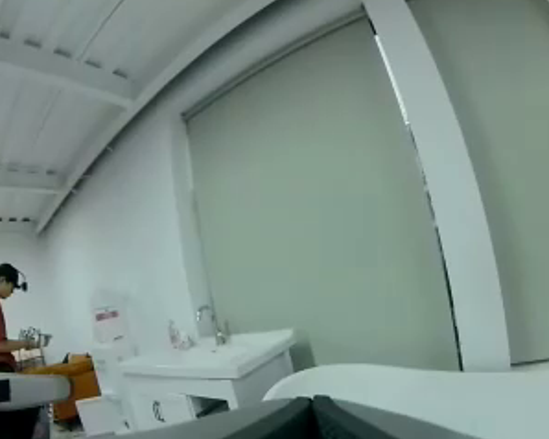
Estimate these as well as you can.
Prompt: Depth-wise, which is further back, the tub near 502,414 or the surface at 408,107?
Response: the surface at 408,107

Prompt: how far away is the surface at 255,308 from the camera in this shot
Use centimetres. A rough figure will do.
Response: 170 centimetres

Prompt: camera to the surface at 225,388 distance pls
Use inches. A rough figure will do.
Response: 39 inches

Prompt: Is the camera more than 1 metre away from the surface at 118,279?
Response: yes

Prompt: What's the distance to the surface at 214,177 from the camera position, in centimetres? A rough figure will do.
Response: 199 centimetres

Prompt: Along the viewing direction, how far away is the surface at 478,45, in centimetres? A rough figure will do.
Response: 110 centimetres

